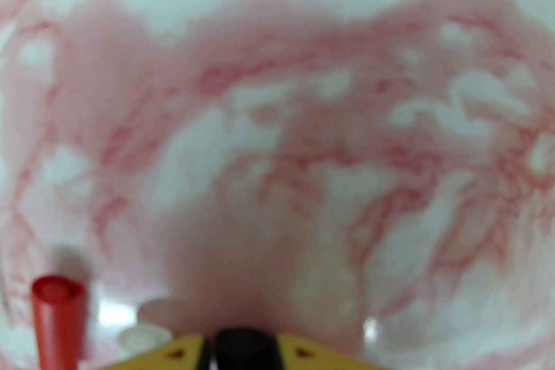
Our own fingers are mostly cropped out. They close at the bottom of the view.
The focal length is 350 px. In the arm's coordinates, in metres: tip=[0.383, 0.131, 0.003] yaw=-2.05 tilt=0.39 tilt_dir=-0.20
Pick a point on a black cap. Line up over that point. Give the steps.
Black cap: pixel (244, 351)
Spot straight below the gripper: (249, 353)
Offset right in the image ~ -0.001 m
Offset up in the image ~ 0.005 m
Image right, in the arm's axes = (cos(yaw), sin(yaw)) = (cos(-2.05), sin(-2.05)) = (-0.461, -0.887)
Image up, in the arm's axes = (-sin(yaw), cos(yaw)) = (0.887, -0.461)
Move = offset right * image right + offset up * image up = -0.001 * (-0.461, -0.887) + 0.005 * (0.887, -0.461) = (0.005, -0.001) m
Target = tip + move = (0.383, 0.131) + (0.005, -0.001) = (0.388, 0.130) m
Distance to move = sqrt(0.005**2 + (-0.001)**2) = 0.005 m
Lined up already (within 0.02 m)? 0.005 < 0.02, so yes
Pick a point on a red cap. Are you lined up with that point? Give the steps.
Red cap: pixel (59, 299)
Spot straight below the gripper: (249, 353)
Offset right in the image ~ -0.054 m
Offset up in the image ~ 0.015 m
Image right, in the arm's axes = (cos(yaw), sin(yaw)) = (cos(-2.05), sin(-2.05)) = (-0.461, -0.887)
Image up, in the arm's axes = (-sin(yaw), cos(yaw)) = (0.887, -0.461)
Move = offset right * image right + offset up * image up = -0.054 * (-0.461, -0.887) + 0.015 * (0.887, -0.461) = (0.038, 0.041) m
Target = tip + move = (0.383, 0.131) + (0.038, 0.041) = (0.421, 0.172) m
Distance to move = sqrt(0.038**2 + 0.041**2) = 0.056 m
Lined up (within 0.02 m)? 0.056 >= 0.02, so no
